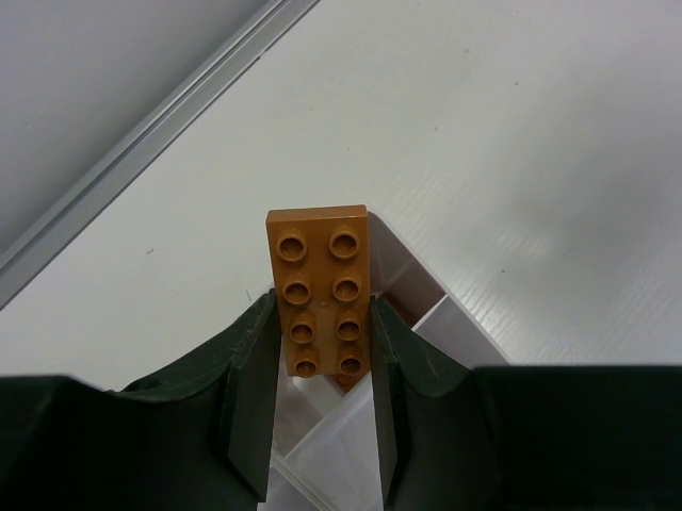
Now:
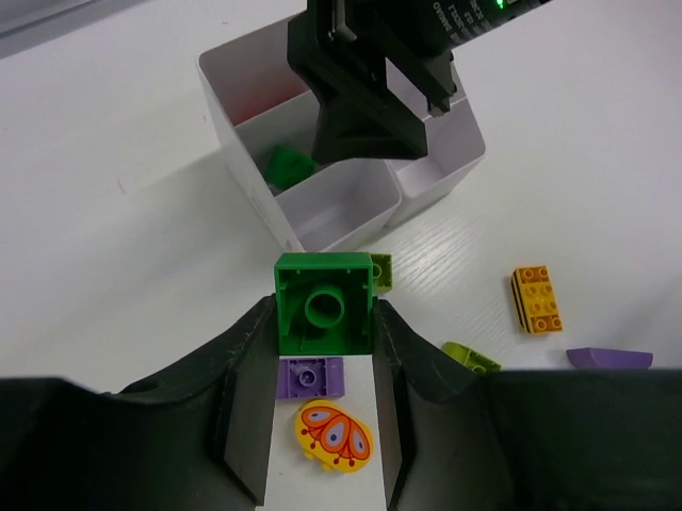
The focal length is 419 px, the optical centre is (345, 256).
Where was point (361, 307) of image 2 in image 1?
moved
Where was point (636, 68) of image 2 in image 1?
out of view
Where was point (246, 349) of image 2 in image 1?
on the gripper
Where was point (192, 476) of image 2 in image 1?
on the gripper
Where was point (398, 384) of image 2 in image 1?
on the gripper
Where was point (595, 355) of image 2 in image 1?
out of view
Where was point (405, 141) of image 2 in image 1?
moved
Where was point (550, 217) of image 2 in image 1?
out of view
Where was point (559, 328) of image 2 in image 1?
out of view
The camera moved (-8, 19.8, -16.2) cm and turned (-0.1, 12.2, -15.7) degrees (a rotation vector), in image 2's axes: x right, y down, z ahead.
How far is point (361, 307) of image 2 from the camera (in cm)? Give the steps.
Same point in image 1: it moved, so can't triangulate
Depth ≈ 14.7 cm
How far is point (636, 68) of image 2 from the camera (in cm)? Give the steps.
Same point in image 1: out of view, so can't triangulate
Depth ≈ 52.2 cm
